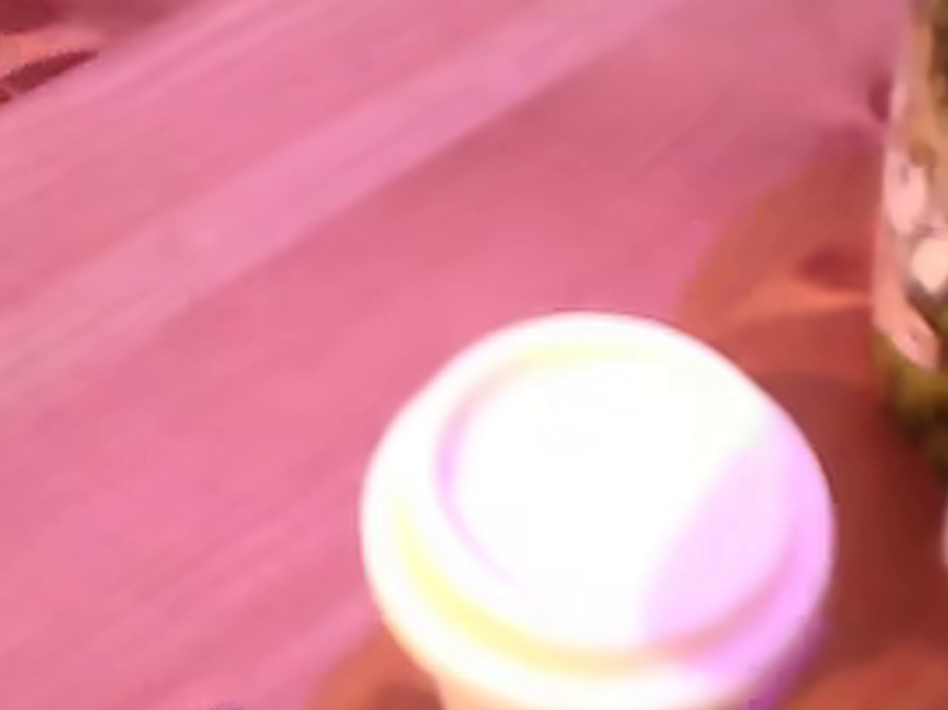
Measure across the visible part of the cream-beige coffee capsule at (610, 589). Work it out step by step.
True size ≈ 3.5 cm
Edges: (386, 430), (760, 695)
Size in the image = sqrt((760 - 386)^2 + (695 - 430)^2) = 458 px
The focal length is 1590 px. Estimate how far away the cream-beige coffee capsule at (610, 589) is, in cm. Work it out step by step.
Distance from the camera = focal length * true size / size in the image = 1590 * 3.5 / 458 = 12.2 cm
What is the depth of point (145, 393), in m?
0.179
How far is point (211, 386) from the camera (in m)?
0.180
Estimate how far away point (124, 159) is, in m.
0.204
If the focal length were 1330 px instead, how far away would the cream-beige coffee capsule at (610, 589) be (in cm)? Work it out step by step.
Distance from the camera = focal length * true size / size in the image = 1330 * 3.5 / 458 = 10.2 cm
